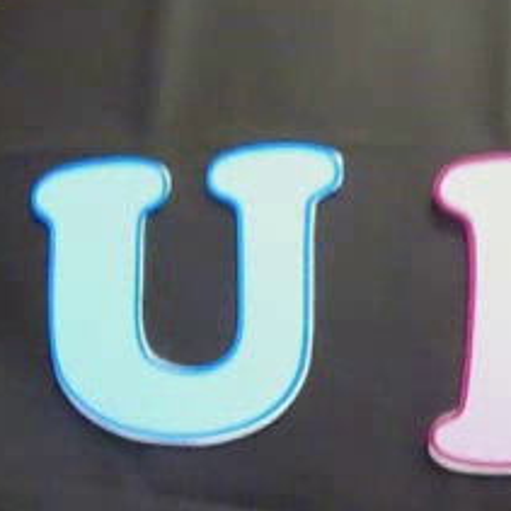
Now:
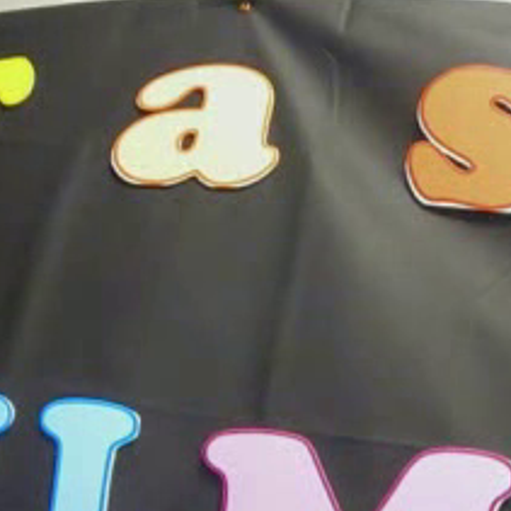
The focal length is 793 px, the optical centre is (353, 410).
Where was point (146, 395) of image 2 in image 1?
[346, 130]
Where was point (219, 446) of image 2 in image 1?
[455, 182]
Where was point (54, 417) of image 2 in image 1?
[226, 175]
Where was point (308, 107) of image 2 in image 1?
out of view
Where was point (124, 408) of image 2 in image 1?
[320, 148]
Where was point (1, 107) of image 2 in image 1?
out of view
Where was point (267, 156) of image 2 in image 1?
out of view
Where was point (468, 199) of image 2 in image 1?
out of view
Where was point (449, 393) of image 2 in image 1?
out of view
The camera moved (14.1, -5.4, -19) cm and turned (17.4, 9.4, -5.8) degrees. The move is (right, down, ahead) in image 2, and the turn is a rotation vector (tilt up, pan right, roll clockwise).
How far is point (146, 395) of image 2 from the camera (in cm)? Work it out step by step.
Same point in image 1: (346, 130)
Lens distortion: too large to triangulate
Estimated depth ≈ 91.4 cm
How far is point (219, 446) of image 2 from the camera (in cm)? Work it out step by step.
Same point in image 1: (455, 182)
Lens distortion: too large to triangulate
Estimated depth ≈ 89.3 cm
